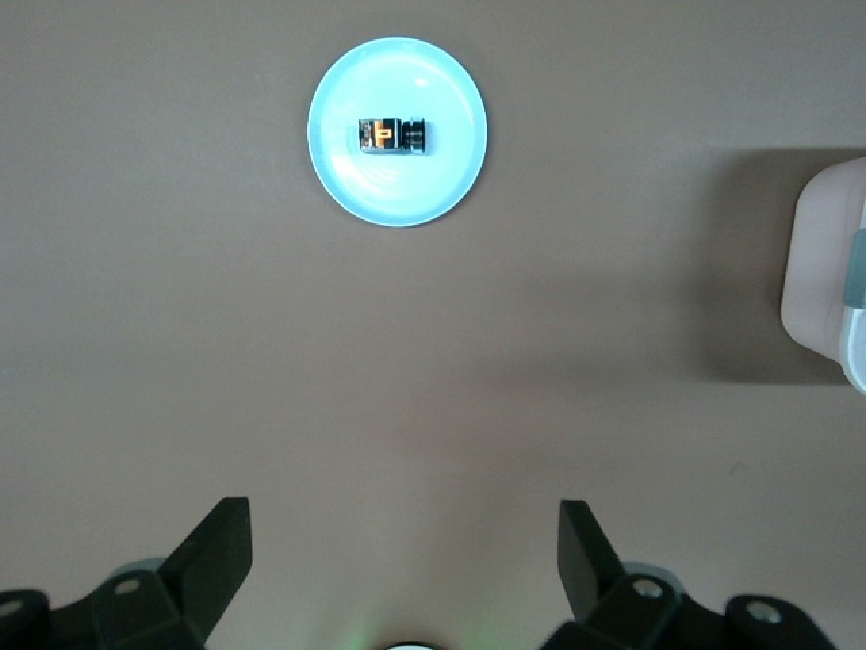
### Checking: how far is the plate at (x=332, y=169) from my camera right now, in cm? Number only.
55.8

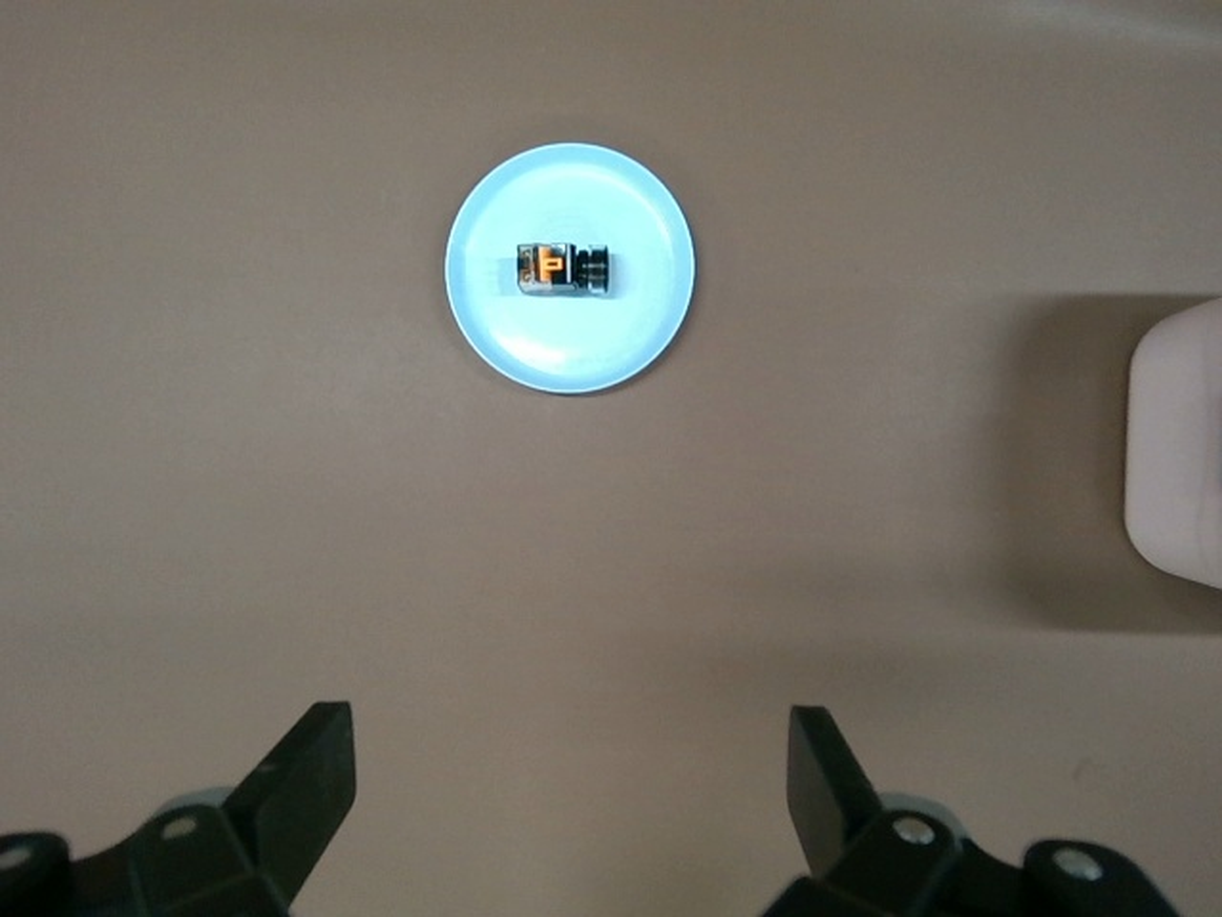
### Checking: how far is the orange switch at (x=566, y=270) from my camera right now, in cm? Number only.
52.9

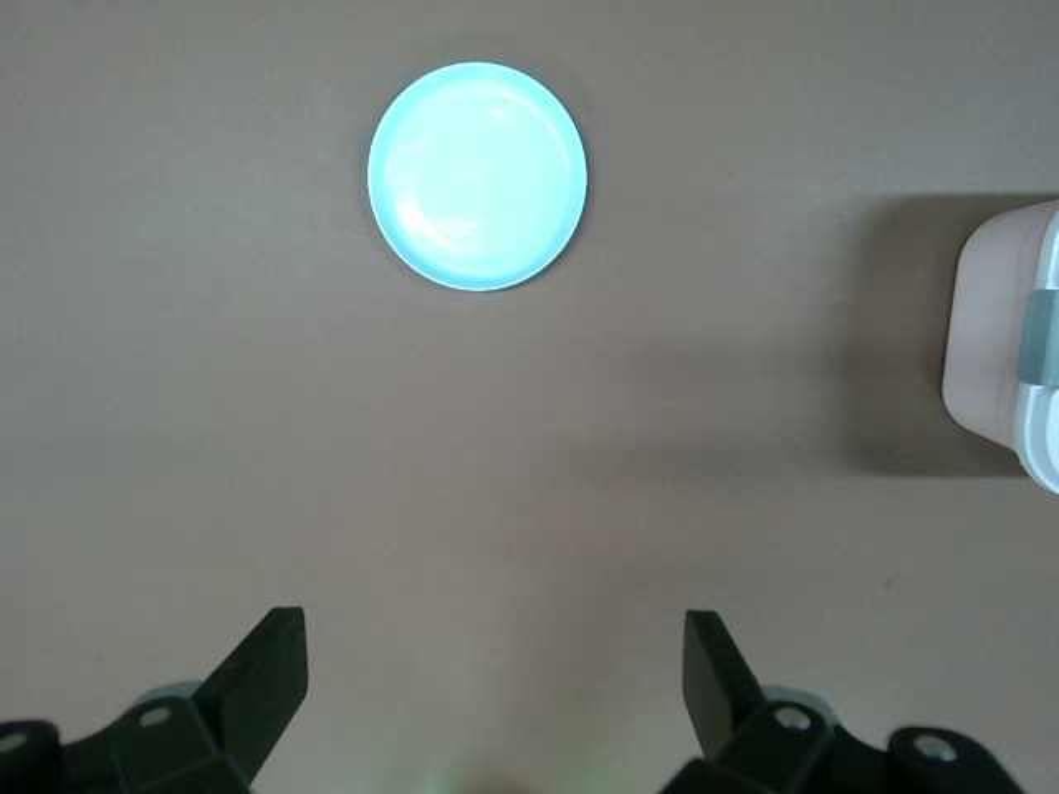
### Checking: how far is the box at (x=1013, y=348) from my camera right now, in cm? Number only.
47.4

